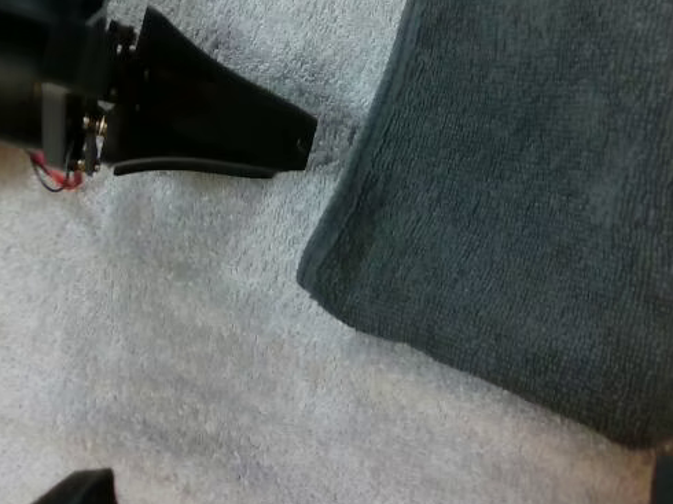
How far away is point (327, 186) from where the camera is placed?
364 millimetres

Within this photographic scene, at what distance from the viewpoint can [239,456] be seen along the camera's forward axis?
362 millimetres

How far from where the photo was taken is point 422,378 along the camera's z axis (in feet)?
1.083

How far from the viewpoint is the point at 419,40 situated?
34.5 centimetres

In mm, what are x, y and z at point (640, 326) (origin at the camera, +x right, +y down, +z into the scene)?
(97, 24, 269)

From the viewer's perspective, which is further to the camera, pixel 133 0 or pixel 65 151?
pixel 133 0

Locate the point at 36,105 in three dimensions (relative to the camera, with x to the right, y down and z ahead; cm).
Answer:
(-10.8, -5.3, 30.3)

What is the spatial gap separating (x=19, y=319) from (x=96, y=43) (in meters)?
0.209

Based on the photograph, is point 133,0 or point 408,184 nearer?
point 408,184

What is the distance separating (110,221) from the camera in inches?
16.49

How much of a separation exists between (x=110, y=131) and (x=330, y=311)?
4.21 inches

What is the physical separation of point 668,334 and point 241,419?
183 millimetres

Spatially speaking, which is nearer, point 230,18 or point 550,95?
point 550,95

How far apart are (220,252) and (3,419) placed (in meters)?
0.151

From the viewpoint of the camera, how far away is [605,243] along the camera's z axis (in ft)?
0.917

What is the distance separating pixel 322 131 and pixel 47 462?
21.0 centimetres

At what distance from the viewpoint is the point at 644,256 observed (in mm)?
274

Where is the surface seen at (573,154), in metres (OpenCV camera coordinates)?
(0.083, -0.034, 0.295)

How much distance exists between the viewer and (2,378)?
0.435 m

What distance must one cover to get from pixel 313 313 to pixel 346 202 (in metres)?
0.053

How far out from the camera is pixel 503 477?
1.017ft
